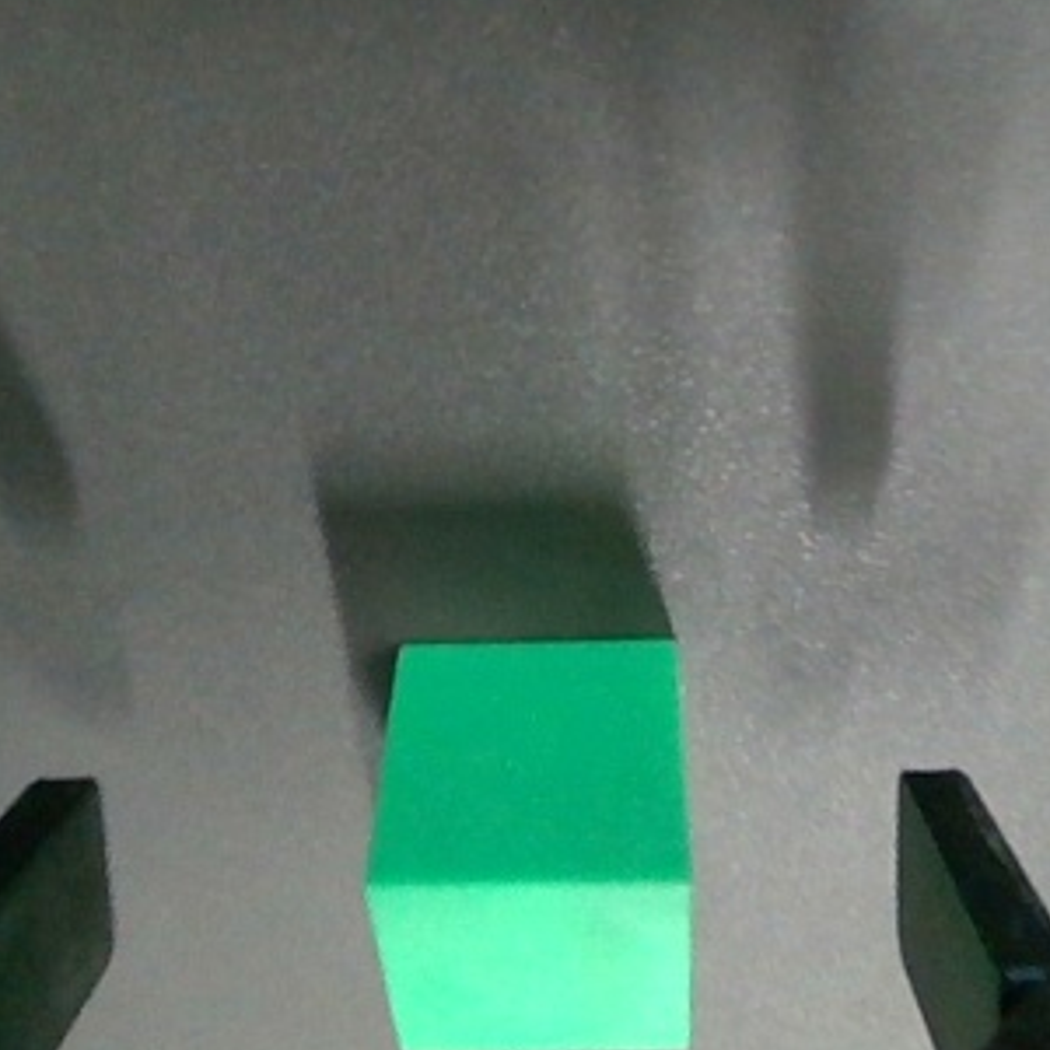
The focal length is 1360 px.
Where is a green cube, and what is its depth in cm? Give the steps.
Location: (530, 845)
Endpoints: (371, 850), (686, 845)
Span in the image = sqrt((686 - 371)^2 + (850 - 845)^2) = 315 px
Real span: about 3.4 cm
Distance = focal length * real span / span in the image = 1360 * 3.4 / 315 = 14.7 cm
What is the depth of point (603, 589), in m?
0.163
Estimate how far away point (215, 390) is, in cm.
14.5
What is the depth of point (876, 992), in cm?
21.3
